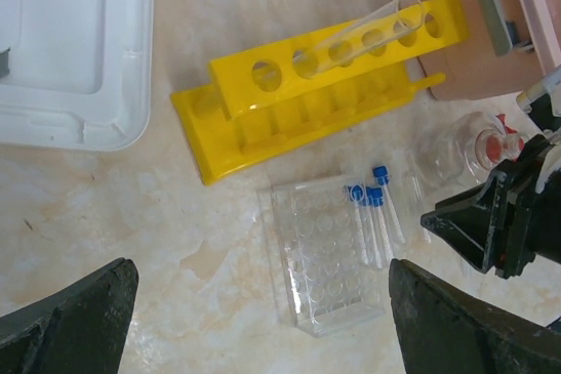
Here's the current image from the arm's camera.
In this image, how far are the gripper's fingertips from the blue cap located at column 382, row 173?
Answer:
0.313 m.
